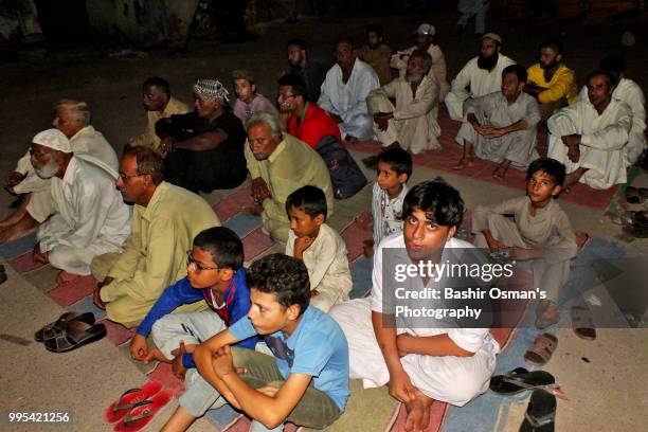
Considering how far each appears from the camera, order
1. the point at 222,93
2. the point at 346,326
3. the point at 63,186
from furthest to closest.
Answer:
the point at 222,93, the point at 63,186, the point at 346,326

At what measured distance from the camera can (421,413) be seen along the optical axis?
276cm

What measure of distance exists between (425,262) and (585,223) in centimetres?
255

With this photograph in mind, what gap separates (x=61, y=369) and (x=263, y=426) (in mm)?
1638

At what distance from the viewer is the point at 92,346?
3441 mm

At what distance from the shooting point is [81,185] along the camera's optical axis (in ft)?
12.6

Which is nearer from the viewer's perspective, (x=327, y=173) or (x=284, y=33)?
(x=327, y=173)

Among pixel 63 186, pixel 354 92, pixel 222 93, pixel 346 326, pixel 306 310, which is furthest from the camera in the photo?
pixel 354 92

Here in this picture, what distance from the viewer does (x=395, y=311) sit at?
2.81 m

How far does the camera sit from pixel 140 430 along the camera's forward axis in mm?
2859

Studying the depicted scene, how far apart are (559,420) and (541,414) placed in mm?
152

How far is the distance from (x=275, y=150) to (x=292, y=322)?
207 centimetres

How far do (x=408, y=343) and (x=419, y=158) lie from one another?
136 inches

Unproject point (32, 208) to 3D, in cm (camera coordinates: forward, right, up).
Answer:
(461, -265, 7)

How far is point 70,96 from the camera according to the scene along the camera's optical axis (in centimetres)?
854

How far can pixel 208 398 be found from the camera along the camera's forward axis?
258 cm

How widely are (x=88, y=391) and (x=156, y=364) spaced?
0.41 metres

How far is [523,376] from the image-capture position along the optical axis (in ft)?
10.0

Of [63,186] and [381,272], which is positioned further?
[63,186]

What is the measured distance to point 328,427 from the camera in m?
2.85

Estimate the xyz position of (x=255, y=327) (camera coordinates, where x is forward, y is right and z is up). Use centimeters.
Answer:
(233, -31, -51)

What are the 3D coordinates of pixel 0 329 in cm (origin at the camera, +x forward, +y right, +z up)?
(363, -231, -81)

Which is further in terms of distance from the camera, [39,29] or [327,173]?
[39,29]
